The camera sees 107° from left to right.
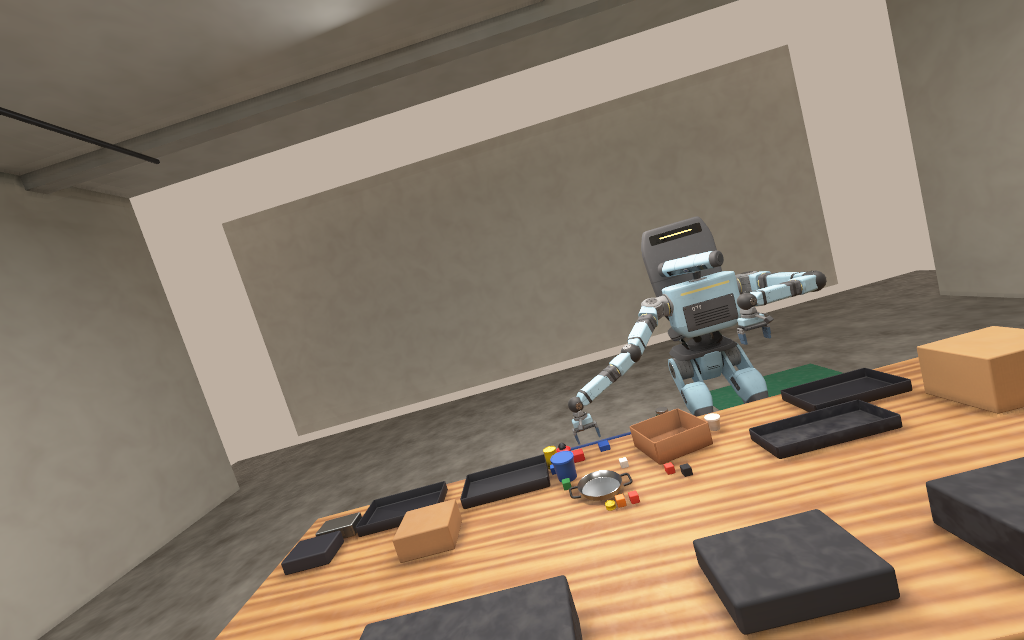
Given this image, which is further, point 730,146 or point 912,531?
point 730,146

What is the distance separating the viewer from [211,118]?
3.77 meters

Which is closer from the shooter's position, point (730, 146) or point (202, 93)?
point (202, 93)

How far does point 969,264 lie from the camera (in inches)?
174.42

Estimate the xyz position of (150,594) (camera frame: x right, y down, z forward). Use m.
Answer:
(-3.086, 2.344, 3.282)

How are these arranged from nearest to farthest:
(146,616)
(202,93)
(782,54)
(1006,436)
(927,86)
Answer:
(1006,436)
(146,616)
(202,93)
(927,86)
(782,54)

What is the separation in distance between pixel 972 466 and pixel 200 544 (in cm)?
569.0

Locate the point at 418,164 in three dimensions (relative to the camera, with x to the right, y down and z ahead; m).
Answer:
(-1.665, -2.768, 6.843)

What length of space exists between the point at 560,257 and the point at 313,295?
461.5 centimetres

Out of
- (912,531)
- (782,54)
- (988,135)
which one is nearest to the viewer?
(912,531)

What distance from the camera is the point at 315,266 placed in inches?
278.61

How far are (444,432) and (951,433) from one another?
470.3 centimetres

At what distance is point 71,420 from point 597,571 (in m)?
5.21

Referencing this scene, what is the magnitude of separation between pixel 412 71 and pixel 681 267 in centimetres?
334.3

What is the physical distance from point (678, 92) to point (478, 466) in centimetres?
684.3

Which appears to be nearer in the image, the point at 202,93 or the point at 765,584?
the point at 765,584

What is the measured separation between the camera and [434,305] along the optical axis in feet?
23.29

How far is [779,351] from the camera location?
4.55 metres

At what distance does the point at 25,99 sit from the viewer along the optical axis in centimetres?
299.0

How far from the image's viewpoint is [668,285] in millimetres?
2335

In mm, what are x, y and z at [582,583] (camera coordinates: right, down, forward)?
(205, 766, 1117)

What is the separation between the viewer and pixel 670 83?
259.89 inches

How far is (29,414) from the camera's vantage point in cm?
343.9
